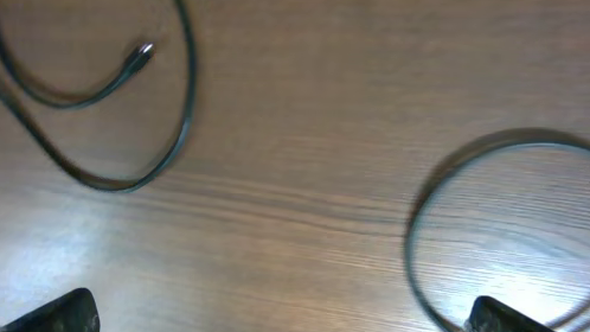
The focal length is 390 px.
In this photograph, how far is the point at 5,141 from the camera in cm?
34.7

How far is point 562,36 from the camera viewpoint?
239 mm

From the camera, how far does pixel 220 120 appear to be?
29.7cm

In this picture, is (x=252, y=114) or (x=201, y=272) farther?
(x=201, y=272)

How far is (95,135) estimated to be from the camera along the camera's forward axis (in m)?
0.324

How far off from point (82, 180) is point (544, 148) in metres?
0.363

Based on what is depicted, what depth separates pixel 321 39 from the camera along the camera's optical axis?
26.9cm

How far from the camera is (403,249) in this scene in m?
0.288

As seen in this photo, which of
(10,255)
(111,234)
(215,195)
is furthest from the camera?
(10,255)

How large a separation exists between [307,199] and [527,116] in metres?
0.159

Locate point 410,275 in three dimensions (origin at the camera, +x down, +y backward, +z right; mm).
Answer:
(83, -291, 87)

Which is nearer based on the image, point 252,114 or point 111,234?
point 252,114

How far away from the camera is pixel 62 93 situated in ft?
1.059

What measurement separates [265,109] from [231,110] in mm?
27

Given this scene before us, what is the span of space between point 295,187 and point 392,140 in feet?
0.262

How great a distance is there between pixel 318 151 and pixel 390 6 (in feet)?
0.355

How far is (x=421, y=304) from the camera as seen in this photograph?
294 millimetres

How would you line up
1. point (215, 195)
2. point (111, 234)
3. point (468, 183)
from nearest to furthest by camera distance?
point (468, 183)
point (215, 195)
point (111, 234)

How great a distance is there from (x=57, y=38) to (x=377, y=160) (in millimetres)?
277

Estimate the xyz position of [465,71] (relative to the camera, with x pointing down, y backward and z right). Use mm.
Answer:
(-61, -254, 111)

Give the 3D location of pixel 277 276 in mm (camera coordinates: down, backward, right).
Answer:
(92, -315, -14)

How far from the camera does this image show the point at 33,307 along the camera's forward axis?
384mm

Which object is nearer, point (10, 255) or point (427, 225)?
point (427, 225)
